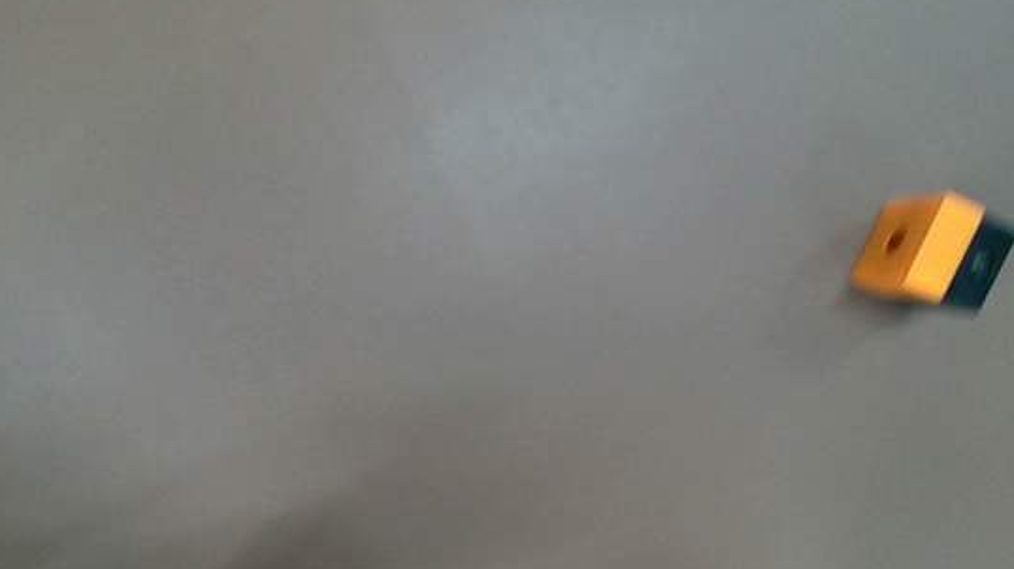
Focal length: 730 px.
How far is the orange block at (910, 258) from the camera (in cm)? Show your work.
Actual size ≈ 8.6 cm
Edges: (892, 296), (944, 192)
Size in pixels = √((944 - 892)² + (296 - 192)²) = 116 px
Distance = focal length · actual size / size in pixels = 730 · 8.6 / 116 = 54.1 cm
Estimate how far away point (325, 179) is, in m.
0.603
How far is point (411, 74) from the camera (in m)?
0.595
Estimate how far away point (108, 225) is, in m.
0.603
